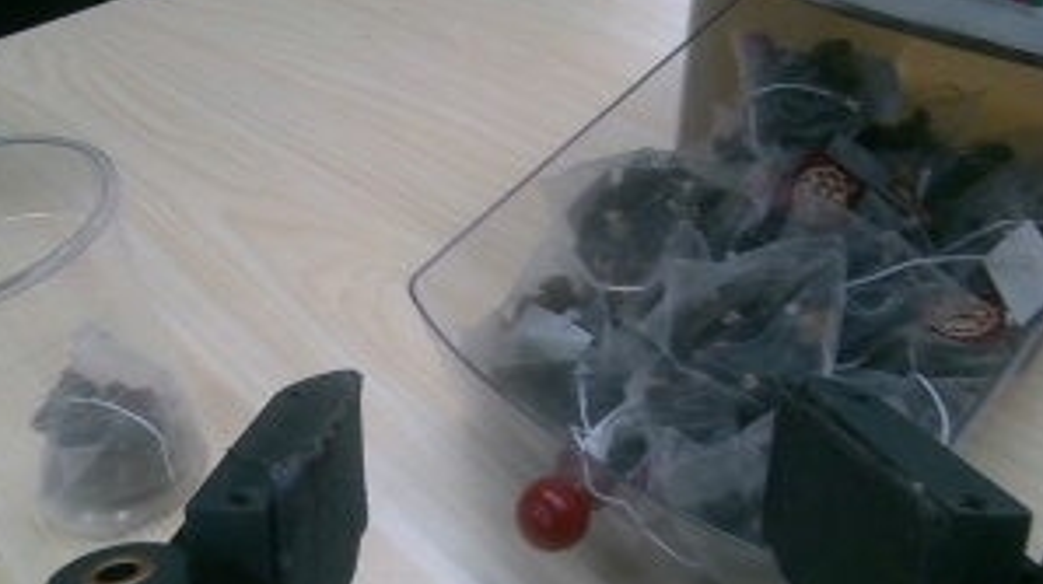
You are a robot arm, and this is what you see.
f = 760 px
Looking at the picture, what's the actual width of the small red knob? 0.7 in.
What is the depth value of the small red knob? 6.8 in.
